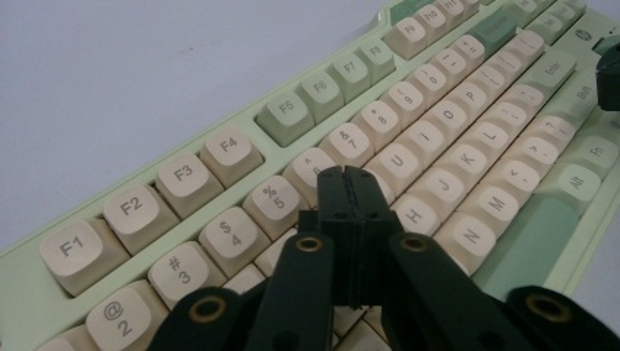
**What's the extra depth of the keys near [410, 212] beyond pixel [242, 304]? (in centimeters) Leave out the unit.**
5.6

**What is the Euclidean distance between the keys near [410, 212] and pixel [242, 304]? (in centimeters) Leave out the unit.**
7.5

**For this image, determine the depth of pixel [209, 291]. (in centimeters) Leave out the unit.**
6.2

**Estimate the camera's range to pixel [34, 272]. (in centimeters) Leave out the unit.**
9.8

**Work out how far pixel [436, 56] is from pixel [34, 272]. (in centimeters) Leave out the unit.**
18.3

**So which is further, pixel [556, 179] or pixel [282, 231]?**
pixel [556, 179]

